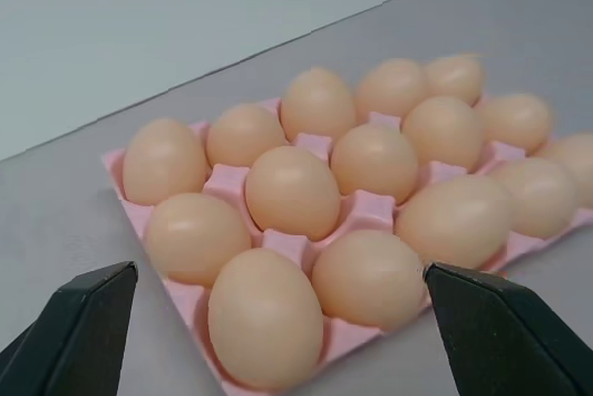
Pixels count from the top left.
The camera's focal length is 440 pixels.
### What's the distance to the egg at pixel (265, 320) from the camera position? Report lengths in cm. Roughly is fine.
About 14 cm.

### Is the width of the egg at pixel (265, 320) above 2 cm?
Yes.

